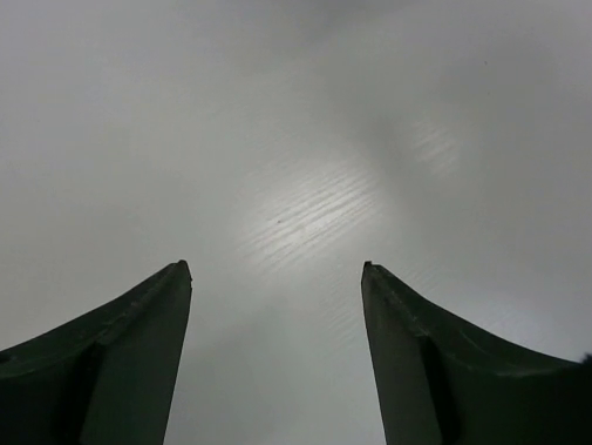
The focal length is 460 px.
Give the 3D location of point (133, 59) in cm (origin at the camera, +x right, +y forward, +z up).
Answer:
(-12.2, 34.0, 12.2)

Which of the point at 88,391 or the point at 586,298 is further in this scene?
the point at 586,298

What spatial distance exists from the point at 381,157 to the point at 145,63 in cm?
19.1

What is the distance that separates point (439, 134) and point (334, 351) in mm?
186

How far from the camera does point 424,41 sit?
37.2cm

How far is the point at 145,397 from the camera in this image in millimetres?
108

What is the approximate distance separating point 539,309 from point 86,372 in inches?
14.19

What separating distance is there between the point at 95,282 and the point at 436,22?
33.3 centimetres

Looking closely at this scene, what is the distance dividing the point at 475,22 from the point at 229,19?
0.669 feet

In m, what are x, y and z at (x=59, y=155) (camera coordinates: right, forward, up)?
(-0.169, 0.324, 0.048)

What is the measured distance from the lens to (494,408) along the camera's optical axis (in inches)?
2.16

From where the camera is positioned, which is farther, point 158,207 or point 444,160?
point 444,160

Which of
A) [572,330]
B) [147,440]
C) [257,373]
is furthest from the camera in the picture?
[572,330]

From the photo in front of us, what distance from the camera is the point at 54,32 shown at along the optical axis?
1.098 ft

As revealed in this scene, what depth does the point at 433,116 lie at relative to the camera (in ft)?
1.195

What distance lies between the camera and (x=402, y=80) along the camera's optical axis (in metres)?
0.365

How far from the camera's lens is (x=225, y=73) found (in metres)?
0.347

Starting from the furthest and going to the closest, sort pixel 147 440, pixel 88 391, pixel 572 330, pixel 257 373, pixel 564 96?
pixel 564 96 > pixel 572 330 > pixel 257 373 > pixel 147 440 > pixel 88 391

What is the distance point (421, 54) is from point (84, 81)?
10.28 inches

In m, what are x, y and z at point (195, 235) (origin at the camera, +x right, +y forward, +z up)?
(-0.072, 0.330, -0.009)

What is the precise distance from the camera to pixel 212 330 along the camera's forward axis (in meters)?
0.323

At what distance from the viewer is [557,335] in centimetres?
35.5

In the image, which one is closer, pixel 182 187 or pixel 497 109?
pixel 182 187
